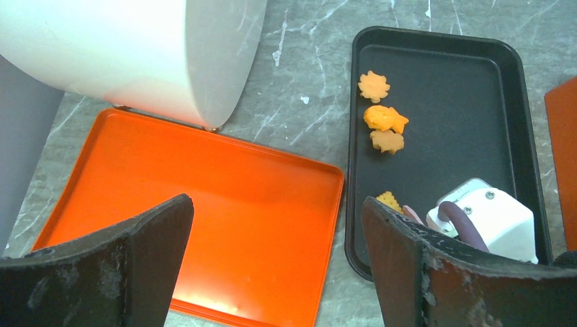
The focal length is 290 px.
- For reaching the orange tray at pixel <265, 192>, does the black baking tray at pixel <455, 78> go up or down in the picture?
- down
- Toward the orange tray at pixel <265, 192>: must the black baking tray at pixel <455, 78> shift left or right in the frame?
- left
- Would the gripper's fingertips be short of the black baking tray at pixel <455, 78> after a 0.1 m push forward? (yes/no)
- yes
